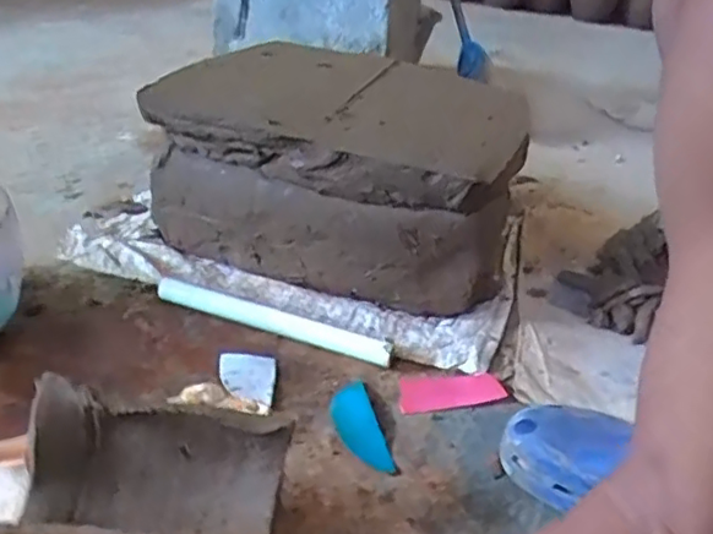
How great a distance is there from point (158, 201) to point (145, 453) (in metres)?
0.416

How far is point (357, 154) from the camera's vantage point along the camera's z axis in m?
0.728

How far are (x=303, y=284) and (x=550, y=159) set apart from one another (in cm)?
80.8

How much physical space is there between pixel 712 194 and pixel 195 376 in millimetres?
519

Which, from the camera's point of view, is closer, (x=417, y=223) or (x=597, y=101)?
(x=417, y=223)

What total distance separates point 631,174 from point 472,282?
0.923m

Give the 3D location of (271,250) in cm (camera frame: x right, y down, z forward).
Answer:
(-9.7, -1.9, 81.5)

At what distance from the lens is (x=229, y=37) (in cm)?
134.9

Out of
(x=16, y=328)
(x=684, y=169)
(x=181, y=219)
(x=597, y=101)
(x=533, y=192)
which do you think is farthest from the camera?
(x=597, y=101)

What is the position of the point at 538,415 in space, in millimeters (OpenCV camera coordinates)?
(154, 126, 605)

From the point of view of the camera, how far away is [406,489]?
59.1 cm

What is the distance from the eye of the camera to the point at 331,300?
80.8 centimetres

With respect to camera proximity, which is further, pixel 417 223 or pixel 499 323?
pixel 499 323

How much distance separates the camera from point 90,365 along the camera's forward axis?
0.664 metres

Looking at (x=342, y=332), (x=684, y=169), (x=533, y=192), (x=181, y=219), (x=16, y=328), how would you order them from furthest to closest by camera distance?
1. (x=533, y=192)
2. (x=181, y=219)
3. (x=342, y=332)
4. (x=16, y=328)
5. (x=684, y=169)

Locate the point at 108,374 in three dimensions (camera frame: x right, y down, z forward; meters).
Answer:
(-0.229, 0.099, 0.658)

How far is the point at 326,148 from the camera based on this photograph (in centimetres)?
73.2

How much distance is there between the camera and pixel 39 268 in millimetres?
806

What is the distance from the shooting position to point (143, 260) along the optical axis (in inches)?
32.69

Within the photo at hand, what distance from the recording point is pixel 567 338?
799mm

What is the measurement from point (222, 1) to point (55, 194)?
1.670 ft

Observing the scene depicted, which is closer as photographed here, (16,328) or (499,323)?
(16,328)

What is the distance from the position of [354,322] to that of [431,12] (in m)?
1.134
